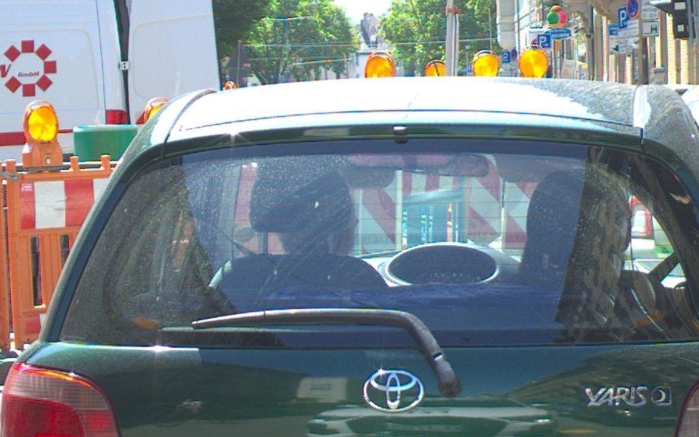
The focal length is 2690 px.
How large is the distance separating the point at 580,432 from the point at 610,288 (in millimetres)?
1185

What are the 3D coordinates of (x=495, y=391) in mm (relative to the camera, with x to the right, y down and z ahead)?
(251, 296, 4622)

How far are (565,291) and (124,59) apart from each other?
66.4 feet

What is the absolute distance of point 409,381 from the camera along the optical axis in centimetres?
469

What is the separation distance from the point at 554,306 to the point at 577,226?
18 cm

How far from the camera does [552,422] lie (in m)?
4.60

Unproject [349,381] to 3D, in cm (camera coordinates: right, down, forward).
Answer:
(0, 28, 463)

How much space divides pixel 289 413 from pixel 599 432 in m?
0.53

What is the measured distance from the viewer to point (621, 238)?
4.76m

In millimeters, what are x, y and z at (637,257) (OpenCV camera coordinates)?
(619, 83, 5757)

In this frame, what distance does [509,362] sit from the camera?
4.85 metres

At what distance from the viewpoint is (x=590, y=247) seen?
18.6 feet

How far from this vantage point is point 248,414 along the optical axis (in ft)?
15.1

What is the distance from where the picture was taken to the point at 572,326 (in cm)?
568

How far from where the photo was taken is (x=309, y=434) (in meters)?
4.57

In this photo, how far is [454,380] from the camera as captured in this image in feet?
15.0
